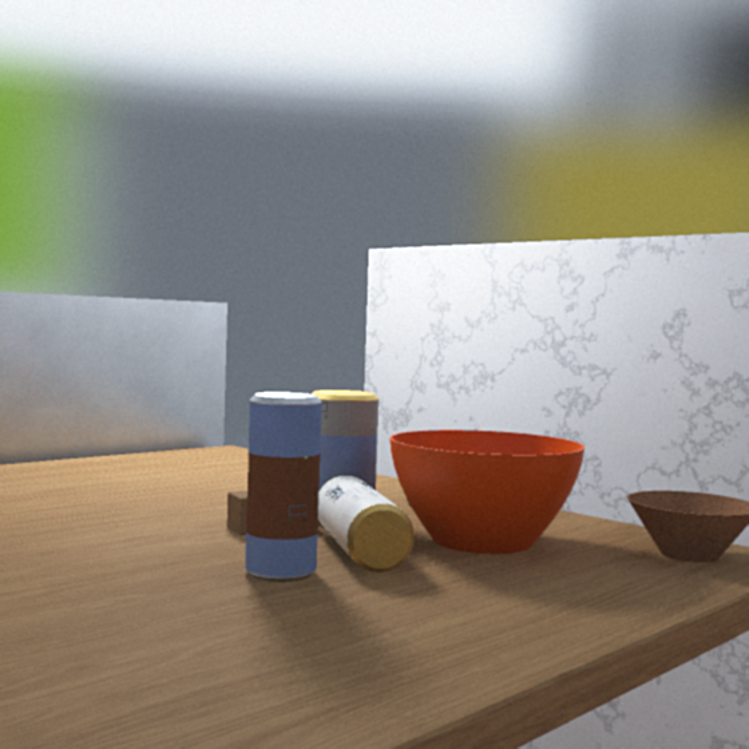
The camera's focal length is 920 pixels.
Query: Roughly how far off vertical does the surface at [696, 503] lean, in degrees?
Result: 33 deg.
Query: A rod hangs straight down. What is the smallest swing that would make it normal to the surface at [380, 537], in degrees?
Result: 90 deg.
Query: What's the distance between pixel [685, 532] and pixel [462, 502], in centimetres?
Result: 18 cm.
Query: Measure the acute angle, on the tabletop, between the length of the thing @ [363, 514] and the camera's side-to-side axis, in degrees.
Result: 75 deg.
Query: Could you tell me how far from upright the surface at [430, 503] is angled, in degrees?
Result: 27 deg.
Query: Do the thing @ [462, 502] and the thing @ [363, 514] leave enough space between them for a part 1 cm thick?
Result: Yes.
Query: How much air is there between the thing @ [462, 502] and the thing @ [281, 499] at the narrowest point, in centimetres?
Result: 10 cm.
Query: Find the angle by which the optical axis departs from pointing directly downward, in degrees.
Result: 87 deg.
